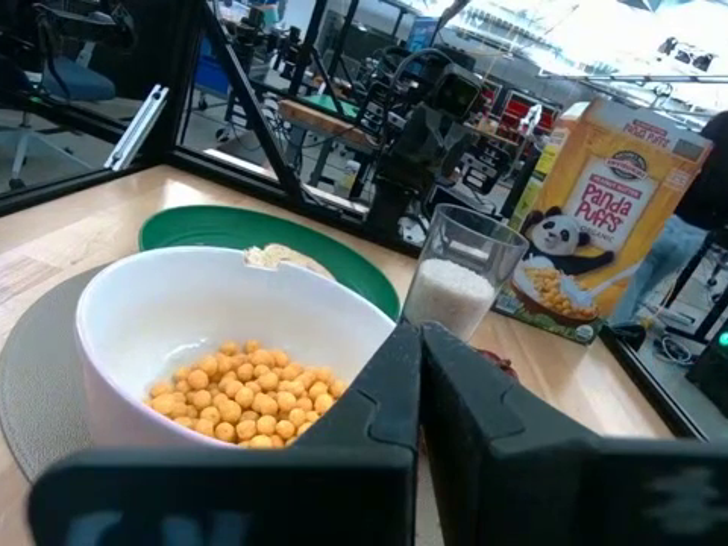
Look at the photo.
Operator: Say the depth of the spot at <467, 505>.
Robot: 7.2 cm.
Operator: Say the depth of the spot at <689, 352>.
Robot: 370.4 cm.
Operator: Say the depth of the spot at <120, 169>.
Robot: 67.3 cm.
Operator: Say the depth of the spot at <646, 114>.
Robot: 58.3 cm.
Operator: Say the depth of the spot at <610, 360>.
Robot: 69.4 cm.
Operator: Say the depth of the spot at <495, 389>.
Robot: 7.3 cm.
